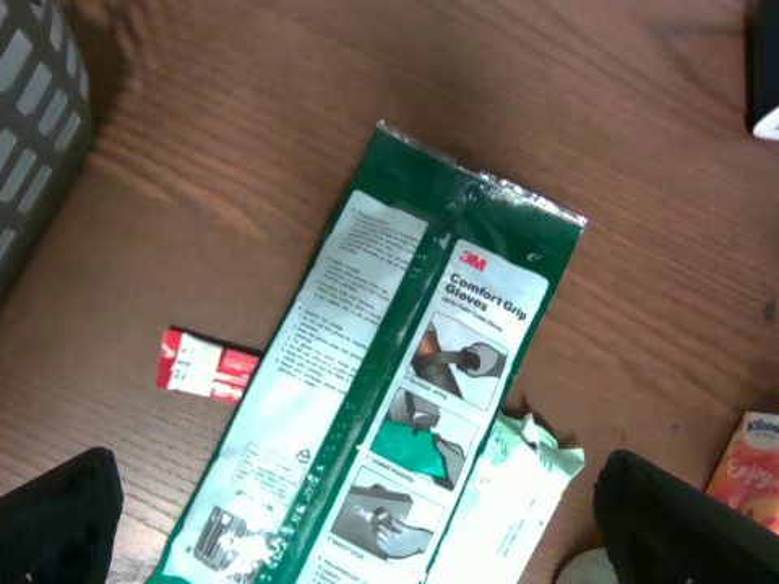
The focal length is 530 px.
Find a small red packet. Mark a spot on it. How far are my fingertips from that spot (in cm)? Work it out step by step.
Where the fingertips would meet: pixel (349, 479), depth ≈ 9.5 cm
Small red packet: pixel (208, 365), depth ≈ 30.4 cm
Ahead = object depth − fingertip depth = 30.4 − 9.5 = 20.9 cm
Right of the fingertips ≈ -8.3 cm
Down from the fingertips ≈ 0.8 cm
Total distance = √(ahead² + right² + down²) = √(20.9² + (-8.3)² + 0.8²) = 22.5 cm
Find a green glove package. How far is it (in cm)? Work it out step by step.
Position in the image: (323, 505)
Edge pixels: (269, 351), (478, 455)
Apparent span = √((478 − 269)² + (455 − 351)²) = 233 px
Physical span ≈ 12.9 cm
Distance from the camera = focal length × physical span / apparent span = 530 × 12.9 / 233 = 29.3 cm
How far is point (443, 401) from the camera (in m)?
0.292
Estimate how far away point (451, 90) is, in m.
0.349
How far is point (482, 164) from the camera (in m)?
0.346
